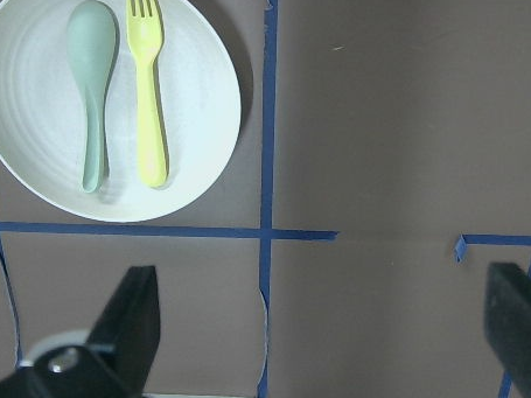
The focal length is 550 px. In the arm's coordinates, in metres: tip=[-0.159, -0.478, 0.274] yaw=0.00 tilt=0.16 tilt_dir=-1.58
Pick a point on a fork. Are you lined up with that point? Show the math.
Fork: at (144, 11)
Spot straight below the gripper: (303, 66)
Gap right in the image: about -0.115 m
Gap up in the image: about 0.045 m
Image right, in the arm's axes = (cos(yaw), sin(yaw)) = (cos(0.00), sin(0.00)) = (1.000, 0.000)
Image up, in the arm's axes = (-sin(yaw), cos(yaw)) = (0.000, 1.000)
Move = gap right * image right + gap up * image up = -0.115 * (1.000, 0.000) + 0.045 * (0.000, 1.000) = (-0.115, 0.045) m
New position = tip + move = (-0.159, -0.478) + (-0.115, 0.045) = (-0.274, -0.433) m
Distance to move = sqrt((-0.115)^2 + 0.045^2) = 0.123 m
Lined up (within 0.02 m)? 0.123 >= 0.02, so no
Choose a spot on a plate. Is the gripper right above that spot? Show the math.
Plate: at (29, 105)
Spot straight below the gripper: (303, 66)
Gap right in the image: about -0.214 m
Gap up in the image: about -0.026 m
Image right, in the arm's axes = (cos(yaw), sin(yaw)) = (cos(0.00), sin(0.00)) = (1.000, 0.000)
Image up, in the arm's axes = (-sin(yaw), cos(yaw)) = (0.000, 1.000)
Move = gap right * image right + gap up * image up = -0.214 * (1.000, 0.000) + (-0.026) * (0.000, 1.000) = (-0.214, -0.026) m
New position = tip + move = (-0.159, -0.478) + (-0.214, -0.026) = (-0.373, -0.504) m
Distance to move = sqrt((-0.214)^2 + (-0.026)^2) = 0.216 m
Lined up (within 0.02 m)? 0.216 >= 0.02, so no
